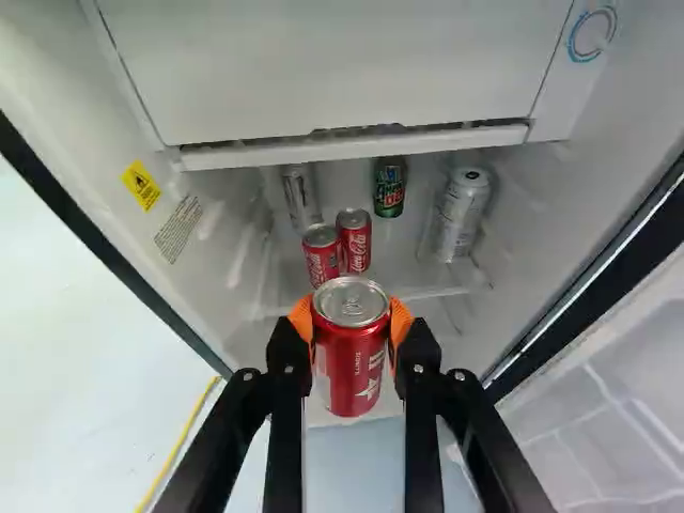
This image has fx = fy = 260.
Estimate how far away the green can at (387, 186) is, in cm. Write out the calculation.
True size ≈ 6.5 cm
Endpoints: (373, 186), (405, 187)
Size in the image = √((405 − 373)² + (187 − 186)²) = 32 px
Depth = focal length × true size / size in the image = 260 × 6.5 / 32 = 52.8 cm
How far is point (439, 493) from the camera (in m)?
0.080
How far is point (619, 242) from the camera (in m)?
0.227
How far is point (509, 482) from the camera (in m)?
0.081
